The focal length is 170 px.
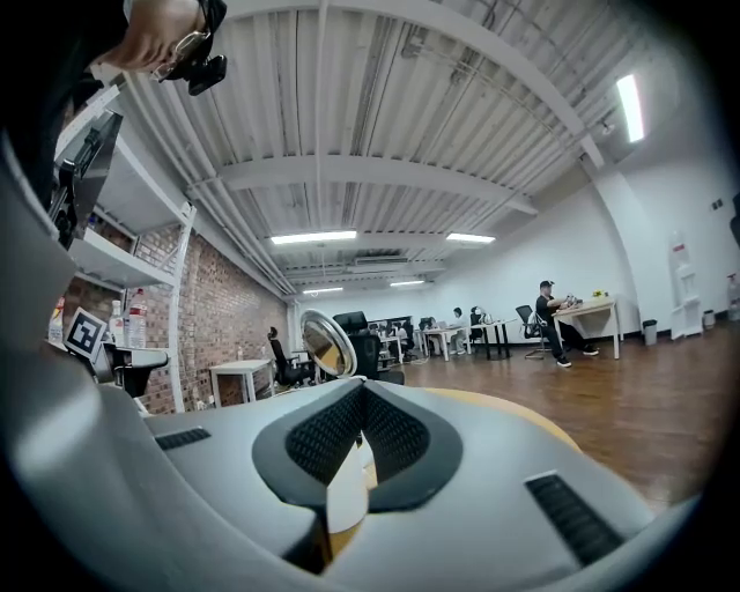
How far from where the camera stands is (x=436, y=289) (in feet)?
16.656

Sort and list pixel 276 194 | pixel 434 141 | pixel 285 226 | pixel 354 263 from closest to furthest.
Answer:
pixel 434 141 → pixel 276 194 → pixel 285 226 → pixel 354 263

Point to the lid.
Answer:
(326, 343)

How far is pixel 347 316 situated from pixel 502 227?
3.889 metres

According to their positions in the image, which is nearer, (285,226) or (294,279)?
(285,226)

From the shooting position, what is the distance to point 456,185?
1.922 meters

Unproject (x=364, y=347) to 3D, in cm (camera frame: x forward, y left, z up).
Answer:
(135.1, 2.5, -41.8)

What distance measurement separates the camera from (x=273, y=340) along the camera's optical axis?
2.250m

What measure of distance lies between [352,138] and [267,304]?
3.730 m

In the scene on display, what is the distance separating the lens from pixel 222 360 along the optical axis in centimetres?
184.7

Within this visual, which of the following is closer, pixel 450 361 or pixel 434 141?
pixel 434 141

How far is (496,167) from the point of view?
1.804m

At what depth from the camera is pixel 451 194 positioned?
7.904 ft

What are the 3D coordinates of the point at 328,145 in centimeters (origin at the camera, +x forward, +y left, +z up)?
(146.7, 40.5, 155.9)

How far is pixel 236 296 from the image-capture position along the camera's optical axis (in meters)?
2.447

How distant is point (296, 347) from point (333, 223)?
3.534m

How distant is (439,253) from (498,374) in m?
3.368

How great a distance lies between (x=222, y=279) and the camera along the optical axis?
81.38 inches
